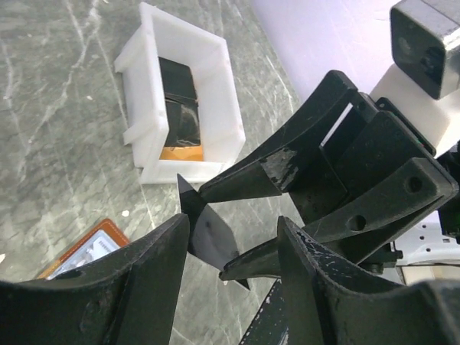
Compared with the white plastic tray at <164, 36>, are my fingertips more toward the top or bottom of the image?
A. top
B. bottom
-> B.
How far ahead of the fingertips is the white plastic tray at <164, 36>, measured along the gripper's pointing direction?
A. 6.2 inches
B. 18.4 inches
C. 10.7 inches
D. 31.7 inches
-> C.
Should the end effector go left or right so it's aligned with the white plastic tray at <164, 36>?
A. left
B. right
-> A.
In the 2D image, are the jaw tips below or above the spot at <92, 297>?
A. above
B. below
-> A.
